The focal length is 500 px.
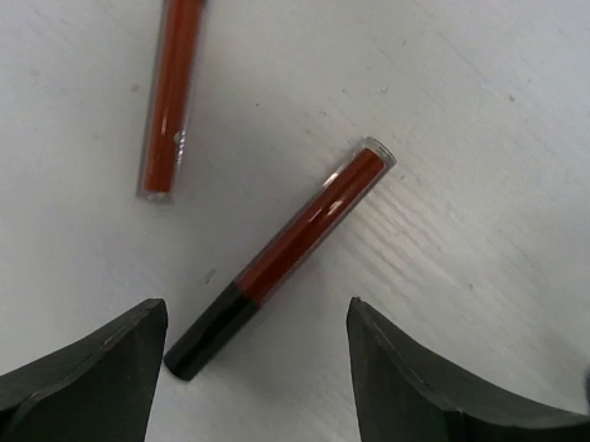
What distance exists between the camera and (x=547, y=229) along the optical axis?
0.547ft

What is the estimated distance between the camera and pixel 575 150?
16.5 centimetres

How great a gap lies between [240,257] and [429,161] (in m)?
0.070

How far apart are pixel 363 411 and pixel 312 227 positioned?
0.058 meters

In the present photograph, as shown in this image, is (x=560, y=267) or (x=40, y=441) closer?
(x=40, y=441)

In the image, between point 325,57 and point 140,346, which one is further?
point 325,57

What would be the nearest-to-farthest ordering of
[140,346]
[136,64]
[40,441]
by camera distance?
[40,441] → [140,346] → [136,64]

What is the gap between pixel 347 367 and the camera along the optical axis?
17.0 cm

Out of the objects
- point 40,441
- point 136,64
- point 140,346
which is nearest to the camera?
point 40,441

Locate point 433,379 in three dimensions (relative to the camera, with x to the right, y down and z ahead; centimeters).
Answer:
(2.4, 2.8, 8.6)

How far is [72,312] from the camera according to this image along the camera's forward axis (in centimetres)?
16.6

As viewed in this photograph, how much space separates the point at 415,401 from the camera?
0.263 ft

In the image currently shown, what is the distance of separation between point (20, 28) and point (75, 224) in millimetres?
64

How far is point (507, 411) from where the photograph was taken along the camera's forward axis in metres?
0.069

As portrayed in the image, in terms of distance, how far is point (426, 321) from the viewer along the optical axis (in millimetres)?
169

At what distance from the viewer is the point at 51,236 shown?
0.163 metres

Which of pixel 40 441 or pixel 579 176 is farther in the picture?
pixel 579 176

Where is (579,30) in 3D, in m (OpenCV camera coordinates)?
(0.089, -0.059, 0.161)

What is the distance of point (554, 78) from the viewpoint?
0.162 m

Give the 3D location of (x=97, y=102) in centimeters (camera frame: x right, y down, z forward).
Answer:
(-6.4, -3.8, 16.0)

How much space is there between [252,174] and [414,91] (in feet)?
0.190

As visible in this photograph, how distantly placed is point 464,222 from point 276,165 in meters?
0.065
